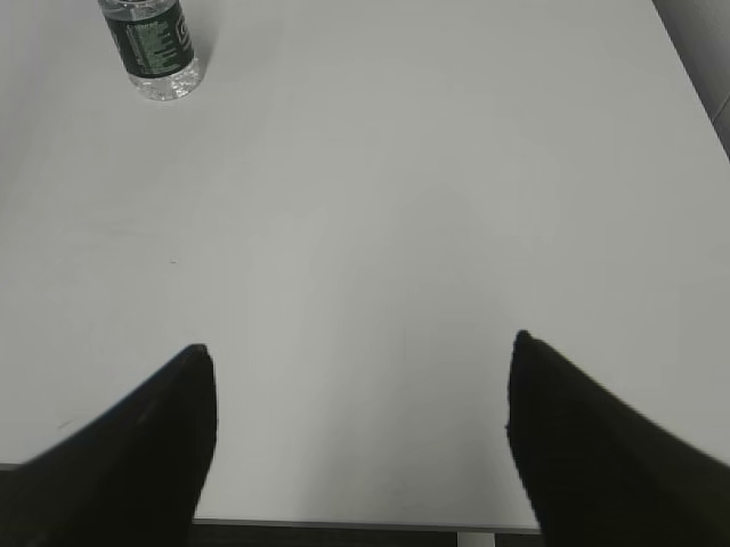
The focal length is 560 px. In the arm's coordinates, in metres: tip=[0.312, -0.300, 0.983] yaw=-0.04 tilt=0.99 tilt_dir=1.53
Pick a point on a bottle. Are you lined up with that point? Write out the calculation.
Bottle: at (154, 47)
Going straight down, the gripper lands at: (357, 517)
Gap right in the image ≈ -0.157 m
Gap up in the image ≈ 0.337 m
Image right, in the arm's axes = (cos(yaw), sin(yaw)) = (cos(-0.04), sin(-0.04)) = (0.999, -0.040)
Image up, in the arm's axes = (-sin(yaw), cos(yaw)) = (0.040, 0.999)
Move = gap right * image right + gap up * image up = -0.157 * (0.999, -0.040) + 0.337 * (0.040, 0.999) = (-0.143, 0.343) m
Target = tip + move = (0.312, -0.300) + (-0.143, 0.343) = (0.169, 0.043) m
Length of the move = sqrt((-0.143)^2 + 0.343^2) = 0.372 m
Lined up (within 0.02 m)? 0.372 >= 0.02, so no
